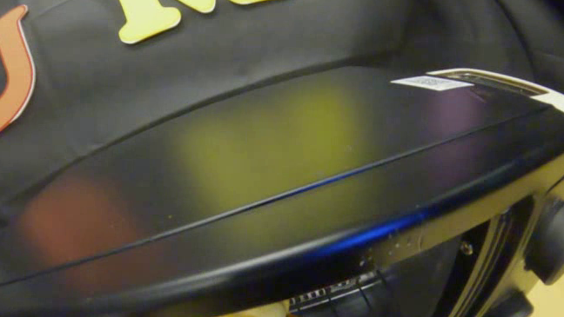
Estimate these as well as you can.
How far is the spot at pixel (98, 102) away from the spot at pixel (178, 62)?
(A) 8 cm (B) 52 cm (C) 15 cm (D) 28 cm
C

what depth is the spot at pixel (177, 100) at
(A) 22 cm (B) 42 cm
B

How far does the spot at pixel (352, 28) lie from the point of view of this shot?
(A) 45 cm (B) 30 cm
A

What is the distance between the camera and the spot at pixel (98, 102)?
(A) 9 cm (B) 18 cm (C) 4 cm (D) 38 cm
D

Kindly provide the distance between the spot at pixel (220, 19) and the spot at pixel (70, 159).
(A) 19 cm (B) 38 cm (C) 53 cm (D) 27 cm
B

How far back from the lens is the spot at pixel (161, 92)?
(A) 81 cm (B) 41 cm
B

